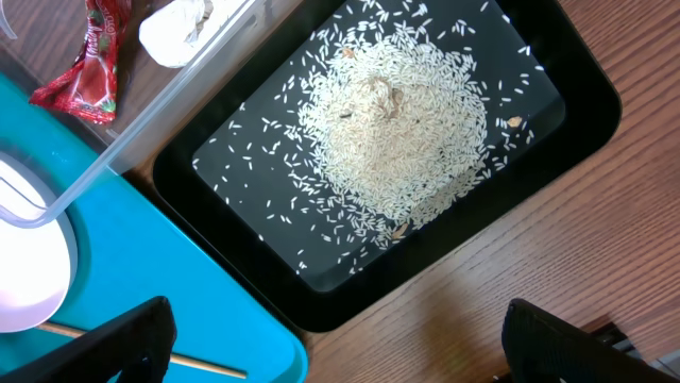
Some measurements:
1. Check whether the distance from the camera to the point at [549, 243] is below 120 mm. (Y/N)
N.
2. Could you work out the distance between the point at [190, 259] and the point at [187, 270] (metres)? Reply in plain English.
The segment joining the point at [190, 259] and the point at [187, 270] has a length of 0.013 m.
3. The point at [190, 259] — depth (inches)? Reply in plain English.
In camera coordinates, the point at [190, 259] has a depth of 12.1 in.
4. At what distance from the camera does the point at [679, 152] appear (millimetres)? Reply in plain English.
The distance between the lens and the point at [679, 152] is 250 mm.
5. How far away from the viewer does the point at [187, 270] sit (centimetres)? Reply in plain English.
The estimated depth of the point at [187, 270] from the camera is 31.2 cm.
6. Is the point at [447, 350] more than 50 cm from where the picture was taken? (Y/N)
N.
